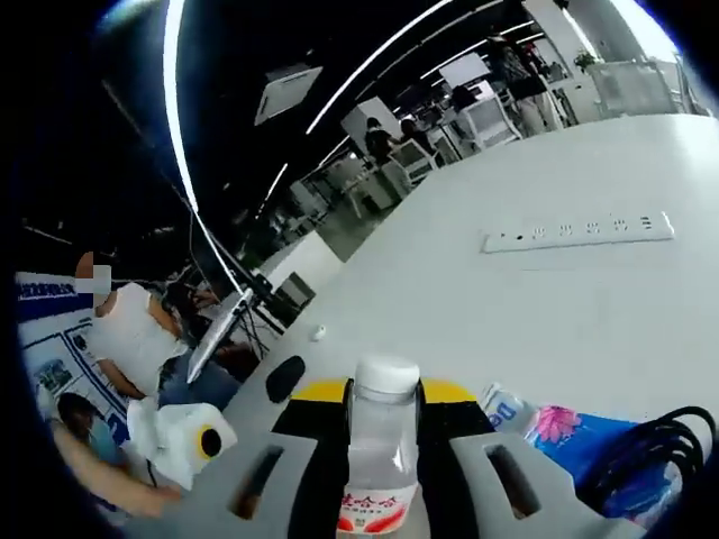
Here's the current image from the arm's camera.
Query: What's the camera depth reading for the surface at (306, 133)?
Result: 4.41 m
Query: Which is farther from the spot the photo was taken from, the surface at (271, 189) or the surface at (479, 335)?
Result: the surface at (271, 189)
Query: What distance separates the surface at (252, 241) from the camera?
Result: 4.49 m
